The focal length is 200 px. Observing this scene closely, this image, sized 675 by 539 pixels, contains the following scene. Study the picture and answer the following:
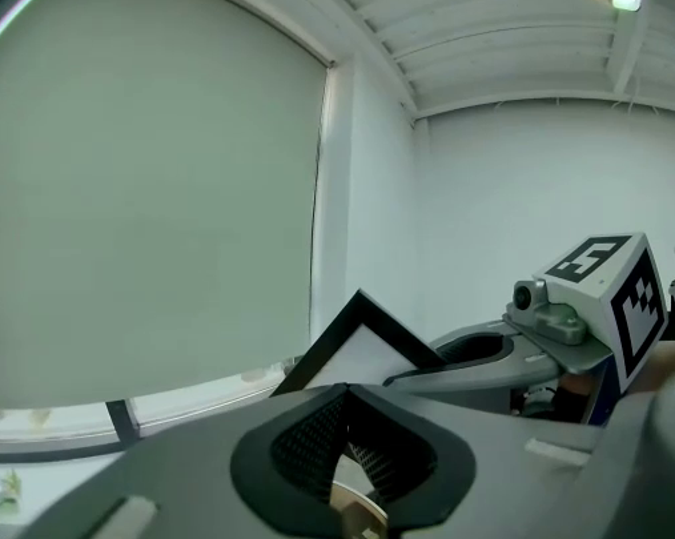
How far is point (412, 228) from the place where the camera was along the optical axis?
5.394 ft

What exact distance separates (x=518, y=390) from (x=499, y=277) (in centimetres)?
178.4

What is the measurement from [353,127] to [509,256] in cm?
150.0

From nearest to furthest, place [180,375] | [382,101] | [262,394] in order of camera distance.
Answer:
[180,375] → [262,394] → [382,101]

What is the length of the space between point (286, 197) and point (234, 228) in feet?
1.04

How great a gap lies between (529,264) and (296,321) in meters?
1.78

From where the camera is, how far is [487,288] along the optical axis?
1416 millimetres

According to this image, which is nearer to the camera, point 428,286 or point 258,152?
point 258,152

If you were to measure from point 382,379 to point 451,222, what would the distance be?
6.128ft

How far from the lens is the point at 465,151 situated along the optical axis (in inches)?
60.88

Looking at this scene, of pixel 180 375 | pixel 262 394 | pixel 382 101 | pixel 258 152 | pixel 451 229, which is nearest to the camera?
pixel 180 375

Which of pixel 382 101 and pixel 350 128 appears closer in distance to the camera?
pixel 350 128

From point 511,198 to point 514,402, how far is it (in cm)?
195.6

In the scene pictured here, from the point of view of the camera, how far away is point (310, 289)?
1087 millimetres

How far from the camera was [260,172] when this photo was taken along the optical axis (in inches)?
33.55

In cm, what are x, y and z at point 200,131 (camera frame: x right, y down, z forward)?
(-53.7, -55.3, 62.8)

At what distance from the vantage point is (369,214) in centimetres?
114.1

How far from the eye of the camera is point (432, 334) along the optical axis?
166.7 centimetres

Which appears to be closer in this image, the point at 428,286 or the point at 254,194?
the point at 254,194

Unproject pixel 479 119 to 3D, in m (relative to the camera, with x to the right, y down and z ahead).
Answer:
(1.329, -1.474, 1.434)

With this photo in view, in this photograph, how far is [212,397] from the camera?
2.803 feet

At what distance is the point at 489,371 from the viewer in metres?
0.08

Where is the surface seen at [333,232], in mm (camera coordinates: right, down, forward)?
(-21, -196, 1045)
